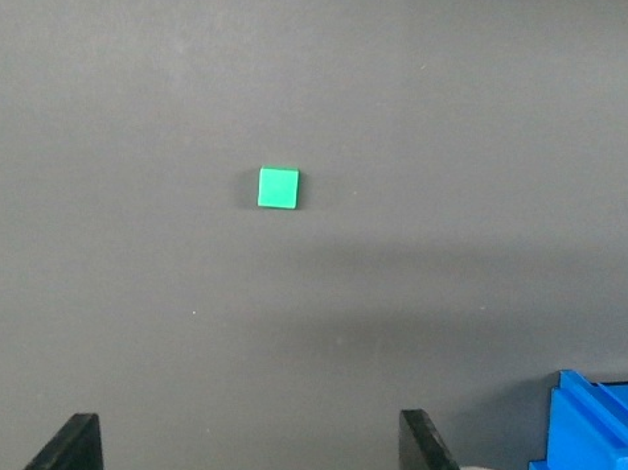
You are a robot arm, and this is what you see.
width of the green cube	1.4 inches.
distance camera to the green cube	19.4 inches.
